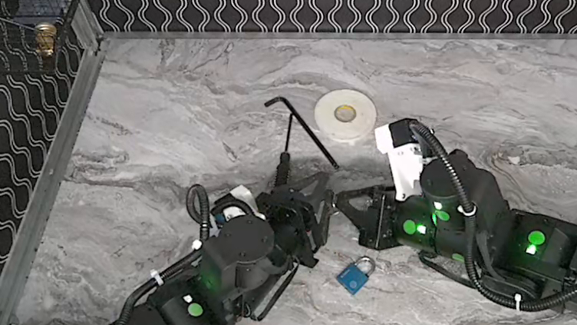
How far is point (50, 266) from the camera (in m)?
0.908
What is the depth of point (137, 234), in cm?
93.9
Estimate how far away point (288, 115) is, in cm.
109.5
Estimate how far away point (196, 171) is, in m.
1.021
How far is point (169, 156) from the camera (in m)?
1.037
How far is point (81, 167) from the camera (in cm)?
102.1
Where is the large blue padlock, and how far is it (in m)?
(352, 278), 0.890 m
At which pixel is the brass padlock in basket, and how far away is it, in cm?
(45, 31), 82.5 cm
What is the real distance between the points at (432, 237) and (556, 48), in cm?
74.3
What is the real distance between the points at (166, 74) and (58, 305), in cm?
46.8
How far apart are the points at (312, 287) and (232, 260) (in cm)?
36.1
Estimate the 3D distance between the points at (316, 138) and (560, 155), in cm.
44.5
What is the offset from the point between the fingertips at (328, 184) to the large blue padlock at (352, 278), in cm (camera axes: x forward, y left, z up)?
12.0, -3.6, -16.4
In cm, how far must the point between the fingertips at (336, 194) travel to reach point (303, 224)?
6.4
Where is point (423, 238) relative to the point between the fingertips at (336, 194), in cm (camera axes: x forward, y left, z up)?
-10.8, -9.2, -2.8
